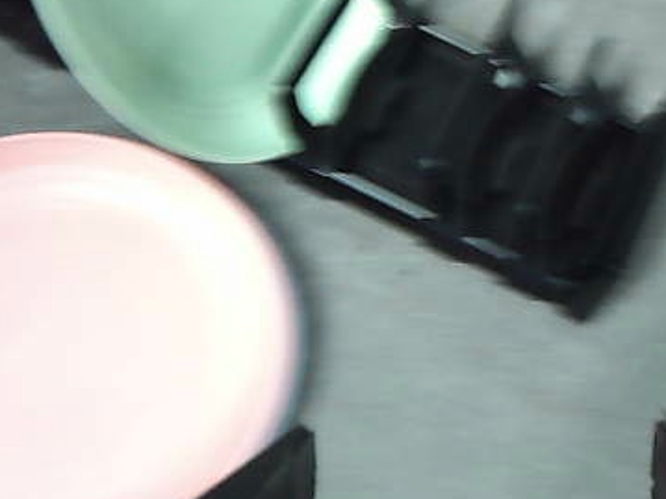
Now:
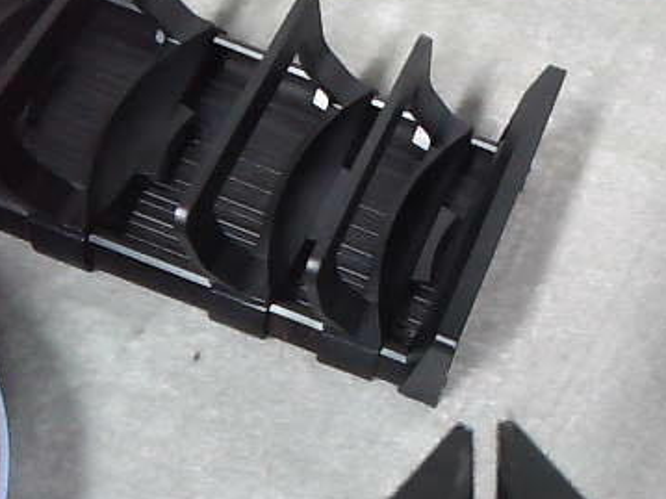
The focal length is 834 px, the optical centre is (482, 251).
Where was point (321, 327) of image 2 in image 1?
[503, 256]
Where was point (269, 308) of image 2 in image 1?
[463, 239]
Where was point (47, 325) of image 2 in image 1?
[297, 239]
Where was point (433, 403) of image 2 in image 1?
[581, 322]
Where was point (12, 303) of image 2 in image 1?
[269, 220]
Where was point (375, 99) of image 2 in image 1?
[541, 82]
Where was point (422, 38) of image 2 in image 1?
[597, 43]
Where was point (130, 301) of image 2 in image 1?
[356, 225]
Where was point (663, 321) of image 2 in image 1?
out of view
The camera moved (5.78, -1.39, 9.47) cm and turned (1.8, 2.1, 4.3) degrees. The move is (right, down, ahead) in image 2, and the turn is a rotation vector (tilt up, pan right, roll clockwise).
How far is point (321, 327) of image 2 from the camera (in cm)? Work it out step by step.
Match in image 1: (503, 256)
Lens distortion: small
Without the rotation = (503, 256) rotated by (-1.8, -2.1, -4.3) degrees = (474, 282)
Shift in x = 474 - 321 = 153 px
Pixels from centre = 474 - 482 = -8 px
Depth = (focal length * move right - pixels from centre * move ahead) / shift = (834 * 5.78 - (-8) * 9.47) / 153 = (4820.52 - (-75.76)) / 153 = 4896.28 / 153 = 32.0 cm
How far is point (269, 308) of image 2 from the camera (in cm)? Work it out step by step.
Match in image 1: (463, 239)
Lens distortion: small
Without the rotation = (463, 239) rotated by (-1.8, -2.1, -4.3) degrees = (433, 268)
Shift in x = 433 - 269 = 164 px
Pixels from centre = 433 - 482 = -49 px
Depth = (focal length * move right - pixels from centre * move ahead) / shift = (834 * 5.78 - (-49) * 9.47) / 164 = (4820.52 - (-464.03)) / 164 = 5284.55 / 164 = 32.2 cm
